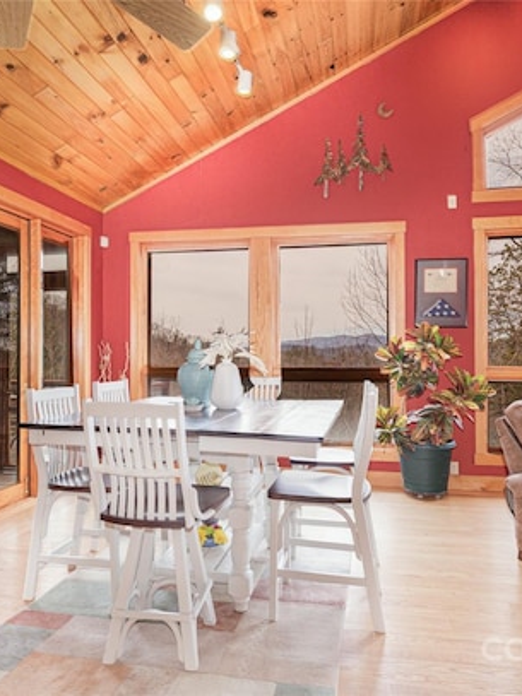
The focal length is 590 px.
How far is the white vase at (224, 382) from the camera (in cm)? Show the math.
Edges: (230, 360), (224, 410)
Physical size ~ 28.3 cm
Size in the image = sqrt((230 - 224)**2 + (410 - 360)**2) = 50 px
Distance = focal length * physical size / size in the image = 590 * 28.3 / 50 = 333.9 cm
